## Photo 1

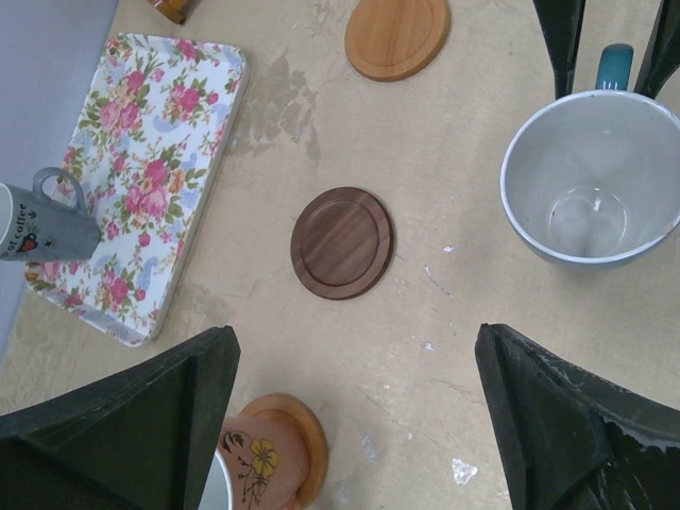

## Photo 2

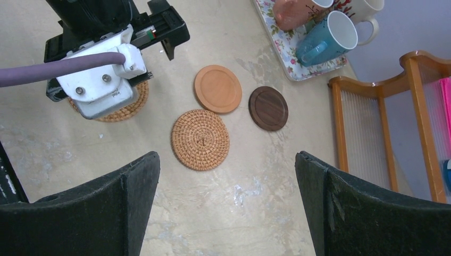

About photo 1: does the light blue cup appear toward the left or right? Right
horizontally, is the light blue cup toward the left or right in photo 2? Right
